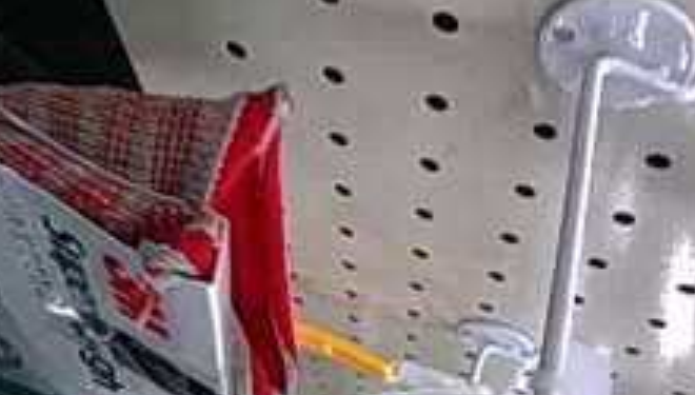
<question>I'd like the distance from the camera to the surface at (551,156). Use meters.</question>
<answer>0.182</answer>
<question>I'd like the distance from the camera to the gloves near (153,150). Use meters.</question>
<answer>0.099</answer>
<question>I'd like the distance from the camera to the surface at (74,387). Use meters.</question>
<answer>0.139</answer>
